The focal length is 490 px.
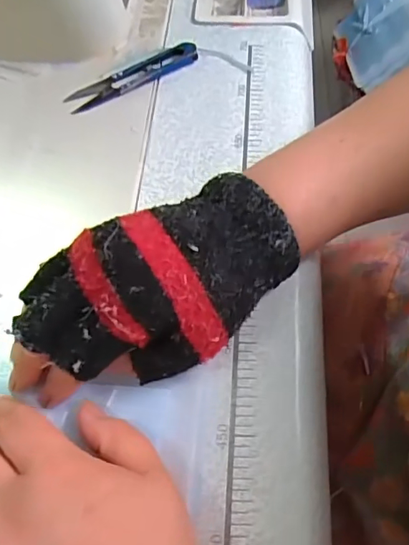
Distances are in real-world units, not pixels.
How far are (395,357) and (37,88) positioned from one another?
370mm

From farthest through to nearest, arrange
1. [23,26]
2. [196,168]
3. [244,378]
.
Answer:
[23,26]
[196,168]
[244,378]

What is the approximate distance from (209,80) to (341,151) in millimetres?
151

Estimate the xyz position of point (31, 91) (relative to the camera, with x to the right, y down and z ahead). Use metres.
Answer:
(-0.128, -0.137, 0.389)

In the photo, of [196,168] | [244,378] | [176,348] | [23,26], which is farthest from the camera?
[23,26]

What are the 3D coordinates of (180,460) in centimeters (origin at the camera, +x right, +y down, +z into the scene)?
(-1.1, 9.4, 25.2)

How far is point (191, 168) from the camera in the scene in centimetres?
34.0

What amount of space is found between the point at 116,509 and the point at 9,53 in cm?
34.9

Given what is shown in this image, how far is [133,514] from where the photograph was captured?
205 millimetres

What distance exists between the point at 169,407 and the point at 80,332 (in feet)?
0.21

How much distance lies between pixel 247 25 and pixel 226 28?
19 millimetres

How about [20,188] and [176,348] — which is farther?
[20,188]

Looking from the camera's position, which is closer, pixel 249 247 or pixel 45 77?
pixel 249 247

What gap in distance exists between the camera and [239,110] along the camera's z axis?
361 mm

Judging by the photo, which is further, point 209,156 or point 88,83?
point 88,83

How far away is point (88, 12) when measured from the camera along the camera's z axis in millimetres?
373

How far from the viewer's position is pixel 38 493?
209mm

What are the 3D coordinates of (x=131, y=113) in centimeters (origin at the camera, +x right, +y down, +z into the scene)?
(-5.1, -11.5, 36.4)

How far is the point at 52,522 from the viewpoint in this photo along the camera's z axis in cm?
20.0

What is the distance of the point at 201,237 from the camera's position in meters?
0.24

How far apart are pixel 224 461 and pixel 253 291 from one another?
0.09m

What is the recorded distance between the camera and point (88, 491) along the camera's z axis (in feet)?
0.68

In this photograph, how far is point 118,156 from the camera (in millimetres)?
350
